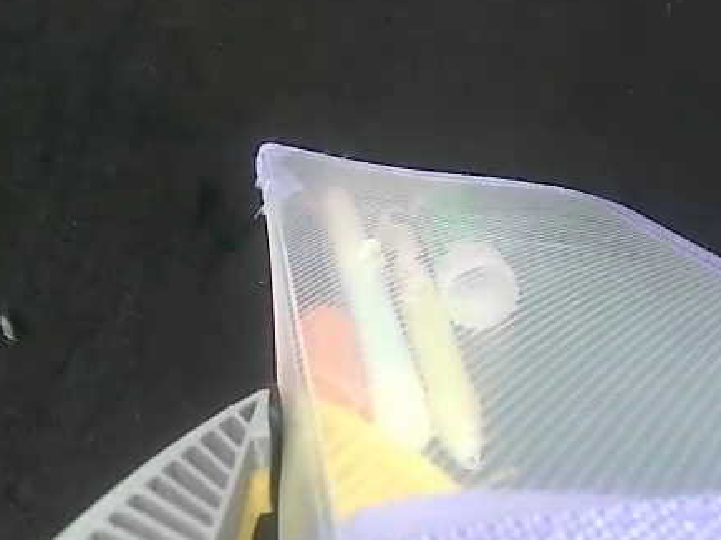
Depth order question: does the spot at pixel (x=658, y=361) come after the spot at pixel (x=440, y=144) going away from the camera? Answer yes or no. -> no
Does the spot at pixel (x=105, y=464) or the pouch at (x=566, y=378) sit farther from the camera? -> the spot at pixel (x=105, y=464)
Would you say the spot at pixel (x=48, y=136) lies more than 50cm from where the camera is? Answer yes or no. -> no
